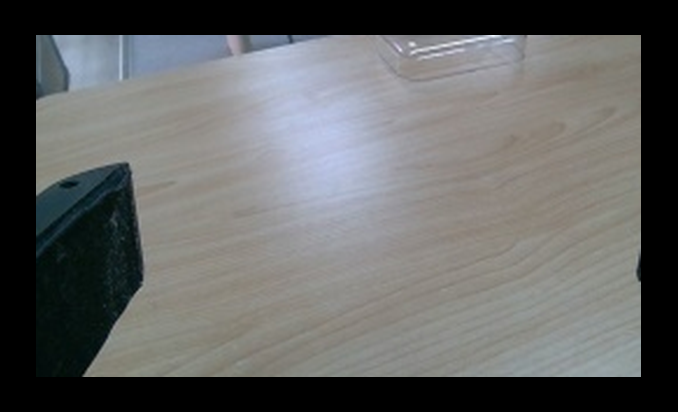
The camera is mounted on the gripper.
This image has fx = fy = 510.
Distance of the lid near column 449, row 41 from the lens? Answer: Approx. 47.2 centimetres.
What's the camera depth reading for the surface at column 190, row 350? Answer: Approx. 26.5 centimetres.
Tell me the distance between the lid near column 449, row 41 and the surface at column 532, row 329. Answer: Approx. 30.7 centimetres.
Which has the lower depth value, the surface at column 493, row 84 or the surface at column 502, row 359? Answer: The surface at column 502, row 359.
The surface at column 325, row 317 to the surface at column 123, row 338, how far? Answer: Approx. 10.8 centimetres.
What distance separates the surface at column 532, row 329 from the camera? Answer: Approx. 25.7 centimetres.
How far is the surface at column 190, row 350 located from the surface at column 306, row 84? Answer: Approx. 27.9 centimetres.
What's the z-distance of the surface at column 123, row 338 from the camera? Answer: Approx. 27.2 centimetres.
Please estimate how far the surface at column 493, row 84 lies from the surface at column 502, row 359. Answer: Approx. 26.9 centimetres.
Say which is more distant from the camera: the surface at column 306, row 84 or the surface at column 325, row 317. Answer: The surface at column 306, row 84.
